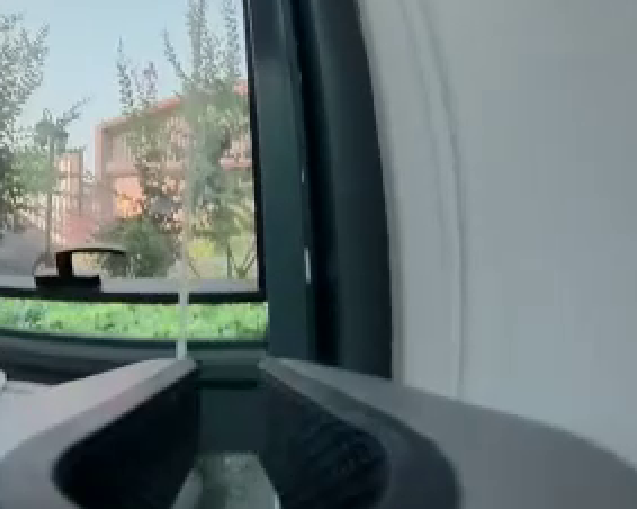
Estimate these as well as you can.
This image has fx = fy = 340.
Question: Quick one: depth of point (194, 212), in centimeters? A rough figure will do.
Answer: 47 cm.

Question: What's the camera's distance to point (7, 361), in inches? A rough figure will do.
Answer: 9 in.

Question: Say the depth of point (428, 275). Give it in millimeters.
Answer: 190 mm.

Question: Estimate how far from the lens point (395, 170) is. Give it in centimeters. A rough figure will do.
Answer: 22 cm.

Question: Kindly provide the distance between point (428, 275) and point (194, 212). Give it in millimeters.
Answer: 377 mm.

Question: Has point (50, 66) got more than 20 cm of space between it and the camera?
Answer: Yep.

